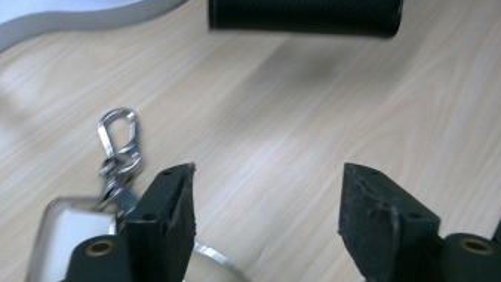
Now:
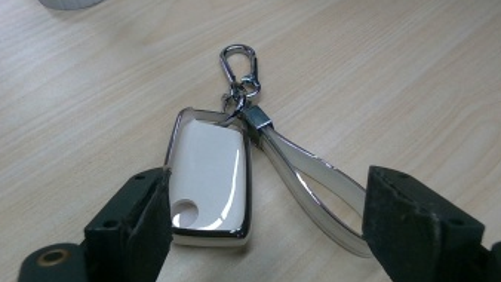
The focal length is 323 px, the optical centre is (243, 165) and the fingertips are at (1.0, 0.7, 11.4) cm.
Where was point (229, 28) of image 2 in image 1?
[112, 89]
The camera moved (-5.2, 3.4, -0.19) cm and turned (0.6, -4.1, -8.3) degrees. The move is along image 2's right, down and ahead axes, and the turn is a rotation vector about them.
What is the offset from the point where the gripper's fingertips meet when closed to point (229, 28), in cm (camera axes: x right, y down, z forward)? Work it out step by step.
In image 1: (112, 89)
Lens distortion: small
Without the rotation = (112, 89) rotated by (-0.6, 4.1, 8.3) degrees = (150, 78)
Parallax in x = 150 - 229 = -79 px
Pixels from centre = 150 - 243 = -93 px
Depth = (focal length * move right - pixels from centre * move ahead) / parallax = (323 * (-5.2) - (-93) * (-0.19)) / (-79) = (-1679.6 - 17.67) / (-79) = -1697.27 / (-79) = 21.5 cm
Right of the camera = (x - centre x) * depth / focal length = (229 - 243) * 21.5 / 323 = -0.9 cm
Down from the camera = (y - centre y) * depth / focal length = (28 - 165) * 21.5 / 323 = -9.1 cm
From the fingertips = (right, down, depth) - fingertips = (-0.9, -9.1, 21.5) - (1.0, 0.7, 11.4) = (-1.9, -9.8, 10.1) cm
Between the fingers? no
